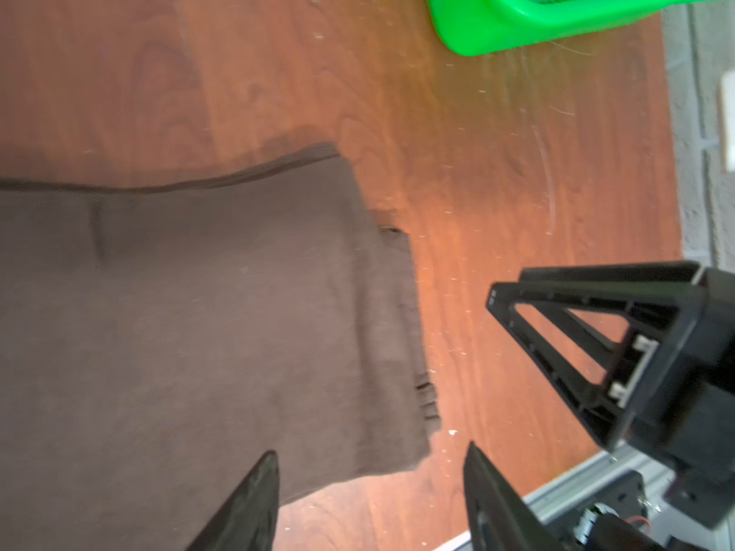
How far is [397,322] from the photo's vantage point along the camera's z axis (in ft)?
0.962

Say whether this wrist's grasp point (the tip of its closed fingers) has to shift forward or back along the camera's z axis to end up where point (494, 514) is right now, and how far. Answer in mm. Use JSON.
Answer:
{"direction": "back", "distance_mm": 24}

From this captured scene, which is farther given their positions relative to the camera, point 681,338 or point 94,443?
point 94,443

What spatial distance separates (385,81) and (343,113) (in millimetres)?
55

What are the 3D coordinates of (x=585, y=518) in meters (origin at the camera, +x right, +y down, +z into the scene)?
(0.263, 0.274, 0.358)

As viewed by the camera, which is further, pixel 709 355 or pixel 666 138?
pixel 666 138

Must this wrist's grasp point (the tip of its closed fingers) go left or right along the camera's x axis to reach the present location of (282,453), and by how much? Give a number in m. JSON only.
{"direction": "left", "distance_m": 0.071}

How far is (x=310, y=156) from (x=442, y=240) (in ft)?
0.490

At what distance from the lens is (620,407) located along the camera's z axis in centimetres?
13.5

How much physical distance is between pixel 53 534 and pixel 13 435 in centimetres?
6.8

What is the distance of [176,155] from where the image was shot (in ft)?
0.800

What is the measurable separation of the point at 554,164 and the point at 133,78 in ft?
1.393

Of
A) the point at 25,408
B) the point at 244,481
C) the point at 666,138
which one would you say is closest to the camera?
the point at 244,481

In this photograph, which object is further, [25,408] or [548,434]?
[548,434]

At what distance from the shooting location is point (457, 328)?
0.320 metres

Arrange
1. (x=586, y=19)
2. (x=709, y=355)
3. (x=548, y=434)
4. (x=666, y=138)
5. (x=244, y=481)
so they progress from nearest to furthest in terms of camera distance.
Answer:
(x=244, y=481) → (x=709, y=355) → (x=586, y=19) → (x=548, y=434) → (x=666, y=138)

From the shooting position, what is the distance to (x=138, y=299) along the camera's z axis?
225mm

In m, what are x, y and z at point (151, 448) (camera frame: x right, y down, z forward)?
(-0.153, 0.115, 0.219)

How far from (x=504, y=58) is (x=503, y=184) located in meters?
0.133

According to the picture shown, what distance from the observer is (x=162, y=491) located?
0.222 m

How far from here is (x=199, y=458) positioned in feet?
0.753

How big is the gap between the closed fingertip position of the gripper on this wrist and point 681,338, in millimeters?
130

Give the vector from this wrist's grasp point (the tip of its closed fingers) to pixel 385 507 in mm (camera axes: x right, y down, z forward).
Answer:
(16, 153, 194)

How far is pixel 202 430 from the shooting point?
0.753 ft

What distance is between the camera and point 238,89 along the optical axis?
261 mm

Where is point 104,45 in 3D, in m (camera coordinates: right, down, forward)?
(-0.190, -0.156, 0.232)

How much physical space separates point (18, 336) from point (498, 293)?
30.8 centimetres
